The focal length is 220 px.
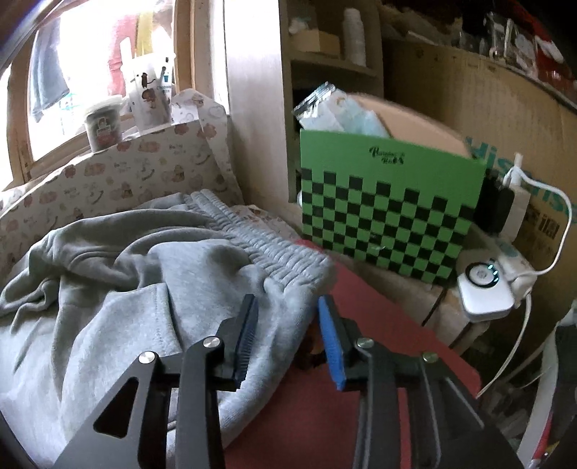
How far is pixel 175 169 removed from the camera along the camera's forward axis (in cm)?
39.5

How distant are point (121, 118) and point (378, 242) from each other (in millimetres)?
534

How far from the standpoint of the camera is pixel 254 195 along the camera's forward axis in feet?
1.399

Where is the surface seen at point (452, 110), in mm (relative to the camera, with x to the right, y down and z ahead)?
(326, -266, 290)

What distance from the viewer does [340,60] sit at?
0.879 feet

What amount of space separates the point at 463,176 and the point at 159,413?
0.218m

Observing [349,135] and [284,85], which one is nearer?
[349,135]

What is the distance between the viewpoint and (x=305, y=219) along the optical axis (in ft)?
0.798

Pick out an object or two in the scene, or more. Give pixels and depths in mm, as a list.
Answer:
- green checkered box (389, 216): 181 mm

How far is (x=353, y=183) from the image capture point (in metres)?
0.187

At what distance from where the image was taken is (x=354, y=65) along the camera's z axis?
0.291 meters

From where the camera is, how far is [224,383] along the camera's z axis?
0.201 feet

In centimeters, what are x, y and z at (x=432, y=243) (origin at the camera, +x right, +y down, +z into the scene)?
(12.8, 0.0, 16.7)

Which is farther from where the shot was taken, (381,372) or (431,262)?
(431,262)

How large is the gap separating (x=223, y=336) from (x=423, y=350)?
0.452 feet

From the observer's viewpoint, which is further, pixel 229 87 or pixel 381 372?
pixel 229 87

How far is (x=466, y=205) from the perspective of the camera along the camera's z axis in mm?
133

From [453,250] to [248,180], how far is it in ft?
1.233
